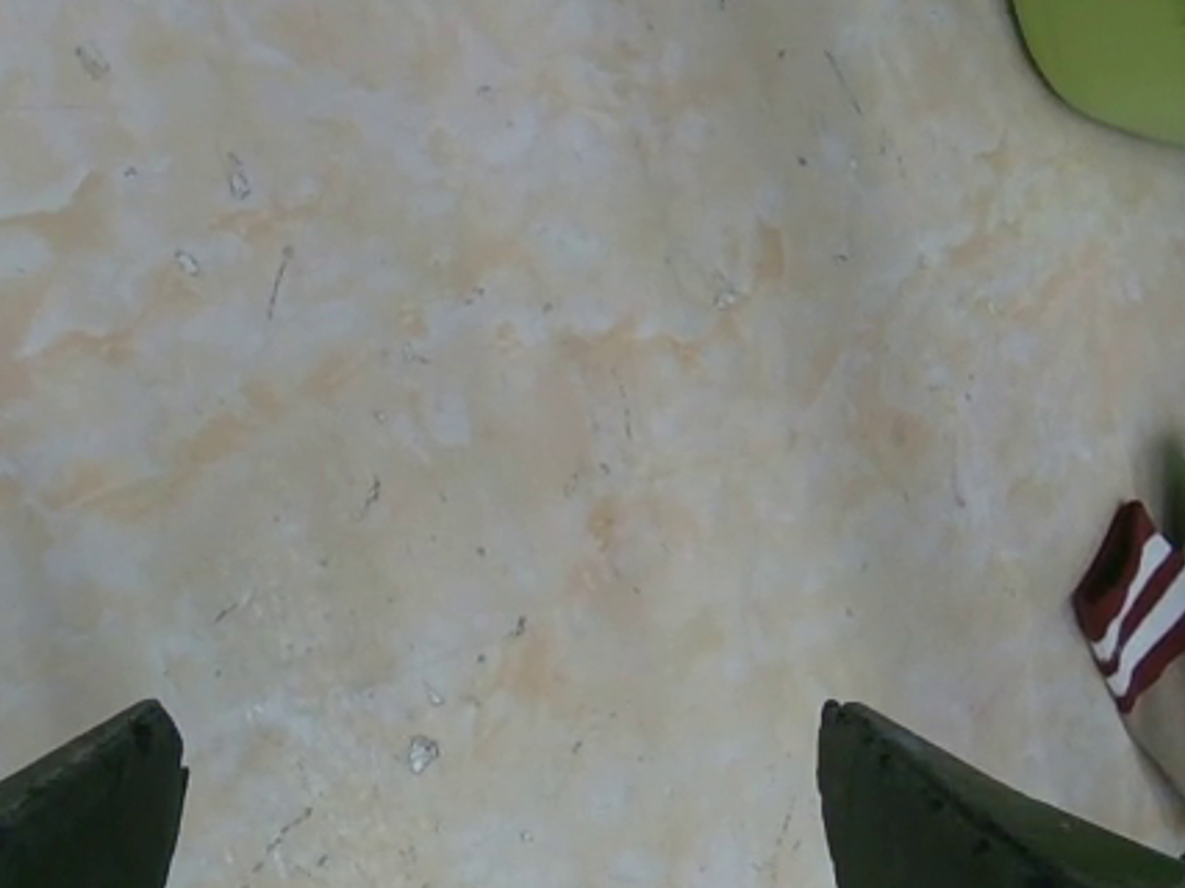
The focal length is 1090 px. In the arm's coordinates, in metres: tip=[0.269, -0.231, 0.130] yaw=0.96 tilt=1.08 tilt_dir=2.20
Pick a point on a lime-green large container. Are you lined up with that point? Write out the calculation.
Lime-green large container: pixel (1130, 15)
Going straight down, the gripper lands at: (245, 730)
Gap right in the image ≈ 0.293 m
Gap up in the image ≈ 0.248 m
Image right, in the arm's axes = (cos(yaw), sin(yaw)) = (cos(0.96), sin(0.96)) = (0.574, 0.819)
Image up, in the arm's axes = (-sin(yaw), cos(yaw)) = (-0.819, 0.574)
Move = gap right × image right + gap up × image up = 0.293 × (0.574, 0.819) + 0.248 × (-0.819, 0.574) = (-0.035, 0.382) m
Goal = tip + move = (0.269, -0.231) + (-0.035, 0.382) = (0.234, 0.151) m
Length of the move = √((-0.035)² + 0.382²) = 0.384 m
Lined up (within 0.02 m)? 0.384 ≥ 0.02, so no
